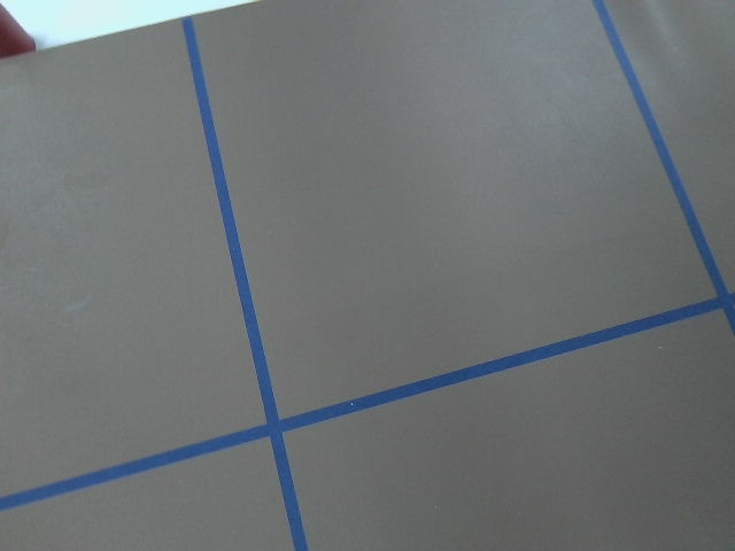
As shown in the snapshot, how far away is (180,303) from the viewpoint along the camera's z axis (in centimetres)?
46.1

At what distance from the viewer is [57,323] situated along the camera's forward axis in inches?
17.98

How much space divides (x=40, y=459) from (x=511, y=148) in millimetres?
485

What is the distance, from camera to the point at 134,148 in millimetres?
492

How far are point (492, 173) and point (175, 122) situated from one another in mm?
298

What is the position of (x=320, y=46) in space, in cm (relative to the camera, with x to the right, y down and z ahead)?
(-4.5, -22.5, 51.7)

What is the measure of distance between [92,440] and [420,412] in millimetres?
270

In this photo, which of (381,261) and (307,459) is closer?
(307,459)

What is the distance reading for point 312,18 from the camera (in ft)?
1.716

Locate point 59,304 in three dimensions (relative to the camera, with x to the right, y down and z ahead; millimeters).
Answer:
(-266, 23, 460)

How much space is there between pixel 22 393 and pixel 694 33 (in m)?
0.701

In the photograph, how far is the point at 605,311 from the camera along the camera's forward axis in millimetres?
462

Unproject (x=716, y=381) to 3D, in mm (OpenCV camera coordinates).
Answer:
(294, 87, 450)

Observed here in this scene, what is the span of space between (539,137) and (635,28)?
0.157 metres

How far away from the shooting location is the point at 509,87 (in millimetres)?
508

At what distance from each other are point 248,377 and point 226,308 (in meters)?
0.062

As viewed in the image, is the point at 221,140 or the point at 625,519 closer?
the point at 625,519

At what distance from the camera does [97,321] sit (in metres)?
0.457

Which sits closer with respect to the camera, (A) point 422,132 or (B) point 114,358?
(B) point 114,358

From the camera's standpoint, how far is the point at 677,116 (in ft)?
1.652

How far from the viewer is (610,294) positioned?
18.34 inches
